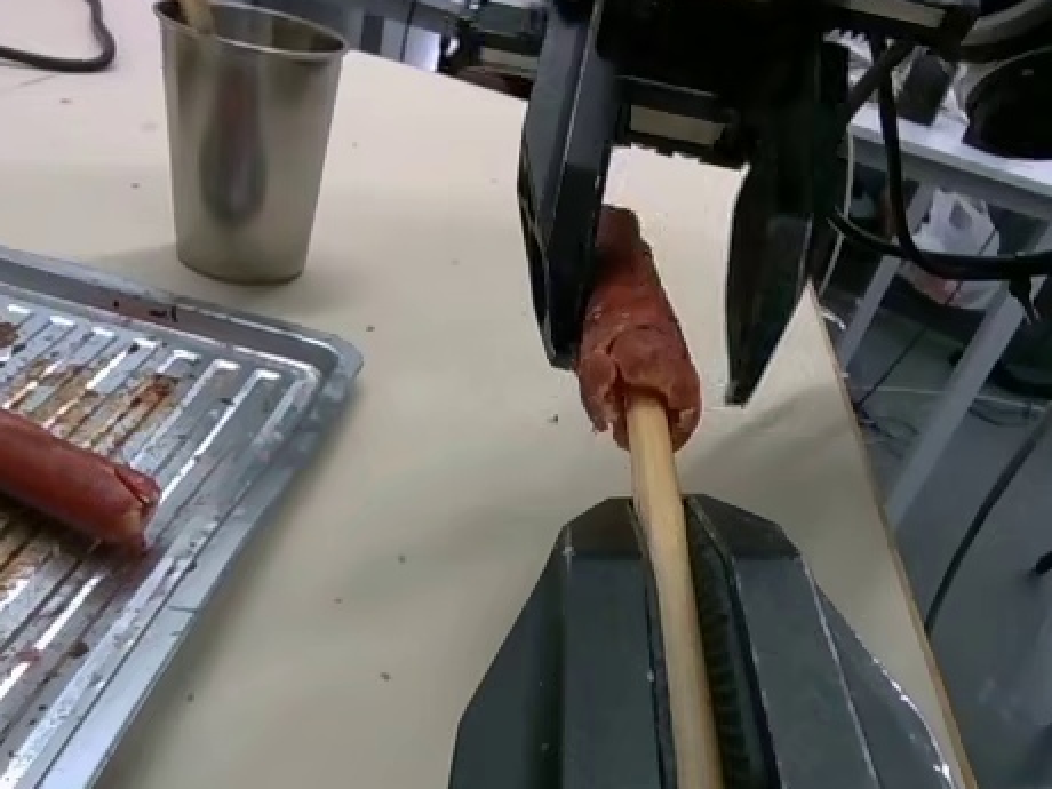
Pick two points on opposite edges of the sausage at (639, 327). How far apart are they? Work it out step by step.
Real span ≈ 1.6 cm
Edge pixels: (579, 348), (672, 317)
Span in pixels = √((672 - 579)² + (348 - 317)²) = 98 px
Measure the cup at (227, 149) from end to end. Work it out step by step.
Real span ≈ 9.9 cm
Edge pixels: (204, 273), (255, 8)
Span in pixels = √((255 - 204)² + (273 - 8)²) = 270 px
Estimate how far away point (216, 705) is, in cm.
17.9
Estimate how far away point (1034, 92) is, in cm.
32.3
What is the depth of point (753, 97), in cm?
16.8
